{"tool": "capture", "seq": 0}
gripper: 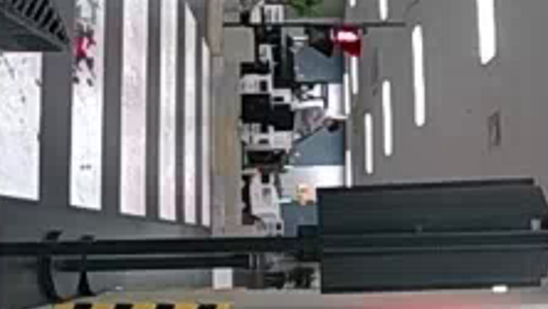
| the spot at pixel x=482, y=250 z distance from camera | 1.67 m. |
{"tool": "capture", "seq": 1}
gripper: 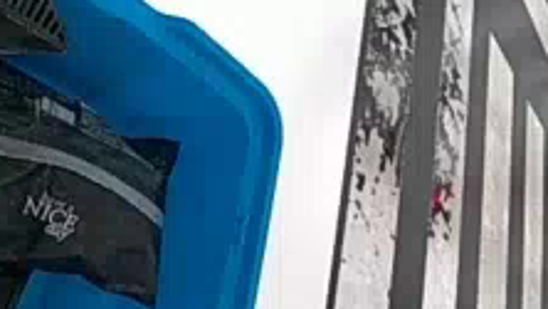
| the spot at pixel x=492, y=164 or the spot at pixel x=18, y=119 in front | The spot at pixel x=18, y=119. |
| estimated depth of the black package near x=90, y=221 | 0.21 m. |
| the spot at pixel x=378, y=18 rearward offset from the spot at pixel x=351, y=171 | 0.31 m. |
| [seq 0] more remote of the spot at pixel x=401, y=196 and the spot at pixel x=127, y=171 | The spot at pixel x=127, y=171. |
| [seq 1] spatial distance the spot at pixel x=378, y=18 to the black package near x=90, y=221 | 2.25 m. |
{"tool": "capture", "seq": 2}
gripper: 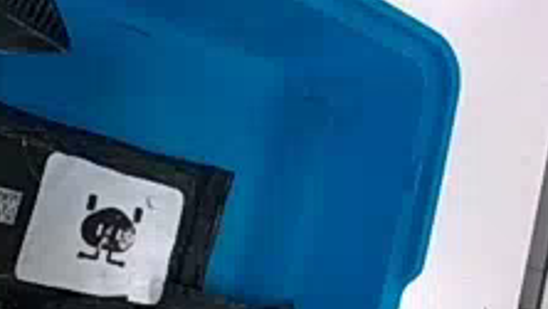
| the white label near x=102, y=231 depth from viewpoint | 0.24 m. |
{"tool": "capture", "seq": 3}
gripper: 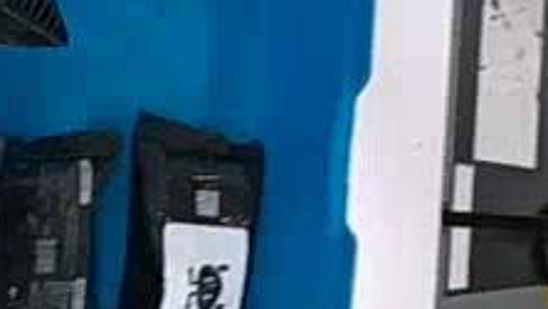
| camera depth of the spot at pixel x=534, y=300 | 2.08 m. |
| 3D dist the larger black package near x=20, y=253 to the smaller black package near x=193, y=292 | 0.09 m. |
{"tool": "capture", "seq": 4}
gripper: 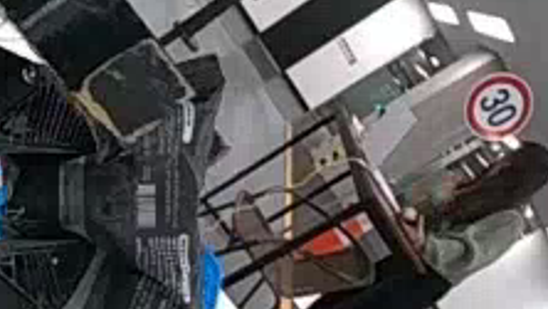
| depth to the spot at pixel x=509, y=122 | 3.63 m. |
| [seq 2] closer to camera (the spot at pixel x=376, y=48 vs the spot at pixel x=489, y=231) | The spot at pixel x=376, y=48. |
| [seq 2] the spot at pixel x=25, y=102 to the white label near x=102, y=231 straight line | 0.07 m. |
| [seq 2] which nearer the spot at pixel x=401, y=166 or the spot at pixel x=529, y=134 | The spot at pixel x=401, y=166. |
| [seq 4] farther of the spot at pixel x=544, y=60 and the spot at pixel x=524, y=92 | The spot at pixel x=544, y=60. |
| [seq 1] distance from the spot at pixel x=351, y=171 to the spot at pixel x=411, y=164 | 0.55 m. |
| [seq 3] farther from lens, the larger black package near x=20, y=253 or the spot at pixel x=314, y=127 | The spot at pixel x=314, y=127. |
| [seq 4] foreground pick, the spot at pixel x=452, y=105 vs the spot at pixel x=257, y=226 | The spot at pixel x=257, y=226. |
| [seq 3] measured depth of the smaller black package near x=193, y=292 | 0.28 m. |
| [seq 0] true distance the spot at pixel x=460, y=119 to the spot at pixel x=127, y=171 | 2.92 m. |
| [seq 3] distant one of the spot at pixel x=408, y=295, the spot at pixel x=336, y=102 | The spot at pixel x=408, y=295. |
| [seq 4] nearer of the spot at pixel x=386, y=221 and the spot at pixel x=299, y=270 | The spot at pixel x=386, y=221. |
